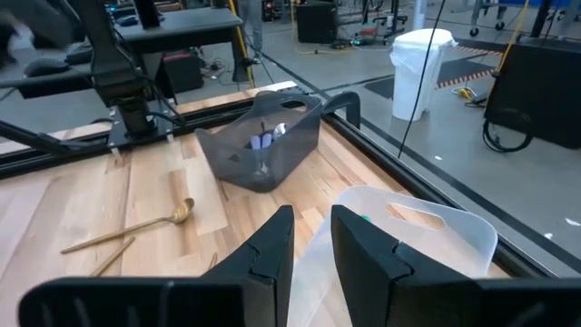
fingertips → the gold spoon located at column 182, row 212 - 34.1 centimeters
